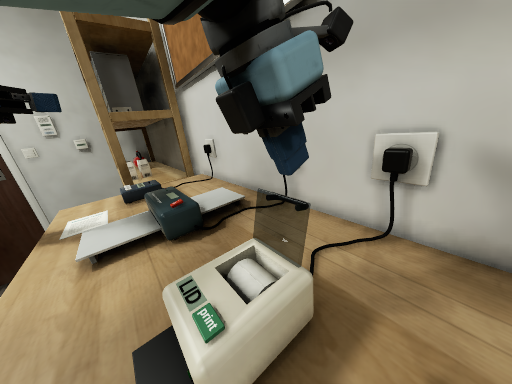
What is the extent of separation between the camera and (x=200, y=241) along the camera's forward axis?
0.419 meters

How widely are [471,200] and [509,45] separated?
0.189 meters

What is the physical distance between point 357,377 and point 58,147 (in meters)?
2.598

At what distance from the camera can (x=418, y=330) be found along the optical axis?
8.05 inches

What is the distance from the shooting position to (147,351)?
0.184 m

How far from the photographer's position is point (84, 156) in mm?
1884

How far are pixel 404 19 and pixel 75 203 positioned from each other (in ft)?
8.777

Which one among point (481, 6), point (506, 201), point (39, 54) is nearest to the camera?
point (481, 6)

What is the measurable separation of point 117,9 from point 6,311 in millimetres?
482

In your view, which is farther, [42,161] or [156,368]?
[42,161]

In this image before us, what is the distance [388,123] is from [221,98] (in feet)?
1.004

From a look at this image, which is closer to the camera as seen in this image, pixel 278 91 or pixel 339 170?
pixel 278 91

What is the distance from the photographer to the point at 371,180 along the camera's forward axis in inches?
14.48

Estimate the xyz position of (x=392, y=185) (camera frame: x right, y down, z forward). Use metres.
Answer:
(0.235, -0.011, 0.319)

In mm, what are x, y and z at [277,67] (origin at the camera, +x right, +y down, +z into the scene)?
(15, -85, 127)

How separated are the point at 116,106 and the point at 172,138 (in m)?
0.380

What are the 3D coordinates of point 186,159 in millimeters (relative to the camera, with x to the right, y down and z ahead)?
(-412, -193, 1101)

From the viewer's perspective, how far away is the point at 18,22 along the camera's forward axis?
1.487m

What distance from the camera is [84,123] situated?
6.024 feet

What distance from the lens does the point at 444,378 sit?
16.7cm

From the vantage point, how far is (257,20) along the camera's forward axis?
13.7 cm

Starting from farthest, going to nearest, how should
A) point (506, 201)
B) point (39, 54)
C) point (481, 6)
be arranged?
point (39, 54) > point (506, 201) > point (481, 6)

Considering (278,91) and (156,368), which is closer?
(278,91)
